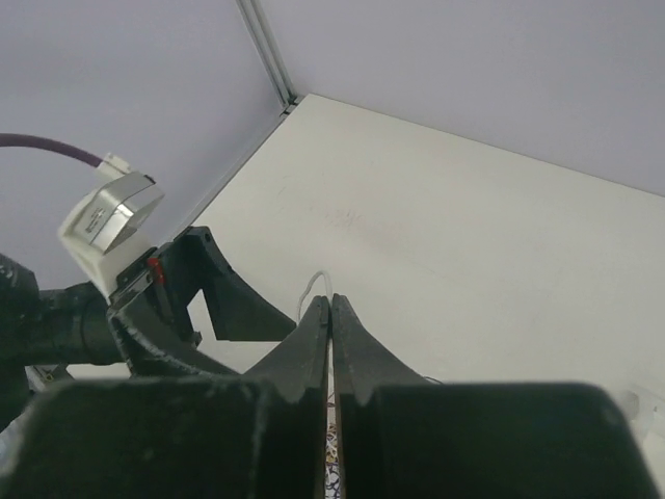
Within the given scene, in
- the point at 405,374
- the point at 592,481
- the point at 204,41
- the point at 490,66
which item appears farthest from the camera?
the point at 204,41

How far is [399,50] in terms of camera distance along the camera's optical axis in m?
0.646

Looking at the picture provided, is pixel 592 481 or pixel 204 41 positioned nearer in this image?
pixel 592 481

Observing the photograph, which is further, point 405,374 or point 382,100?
point 382,100

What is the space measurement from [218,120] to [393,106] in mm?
347

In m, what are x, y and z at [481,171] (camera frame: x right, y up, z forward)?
(0.246, 0.140, 0.674)

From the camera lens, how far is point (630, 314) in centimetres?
50.9

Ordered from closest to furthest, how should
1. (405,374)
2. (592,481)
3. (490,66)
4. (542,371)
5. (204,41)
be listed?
(592,481), (405,374), (542,371), (490,66), (204,41)

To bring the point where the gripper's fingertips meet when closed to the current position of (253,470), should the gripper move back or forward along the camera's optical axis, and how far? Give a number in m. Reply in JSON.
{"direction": "back", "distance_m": 0.118}

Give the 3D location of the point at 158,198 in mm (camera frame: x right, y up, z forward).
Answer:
(-111, 36, 256)

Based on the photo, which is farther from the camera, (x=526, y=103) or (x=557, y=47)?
(x=526, y=103)

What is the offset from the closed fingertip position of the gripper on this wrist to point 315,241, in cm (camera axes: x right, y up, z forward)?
(-3.0, 4.0, 53.0)

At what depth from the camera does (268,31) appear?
0.785m

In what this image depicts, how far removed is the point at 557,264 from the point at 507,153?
21.9cm

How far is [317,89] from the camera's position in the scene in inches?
33.76

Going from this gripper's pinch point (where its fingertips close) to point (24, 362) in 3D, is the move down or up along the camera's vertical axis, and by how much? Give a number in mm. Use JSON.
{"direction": "down", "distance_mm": 55}

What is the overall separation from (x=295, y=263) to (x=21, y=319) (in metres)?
0.433

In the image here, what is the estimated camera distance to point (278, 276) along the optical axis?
66.1 cm

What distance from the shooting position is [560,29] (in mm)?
481

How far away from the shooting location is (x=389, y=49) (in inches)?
25.79

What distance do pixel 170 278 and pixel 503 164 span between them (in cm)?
57.7

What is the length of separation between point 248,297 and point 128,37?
0.524m

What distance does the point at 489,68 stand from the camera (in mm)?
578

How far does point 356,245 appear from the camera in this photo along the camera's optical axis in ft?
2.150

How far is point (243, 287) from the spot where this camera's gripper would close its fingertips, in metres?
0.193

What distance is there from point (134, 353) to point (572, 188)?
0.637 metres

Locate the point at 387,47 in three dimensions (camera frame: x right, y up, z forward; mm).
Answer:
(87, 338, 656)
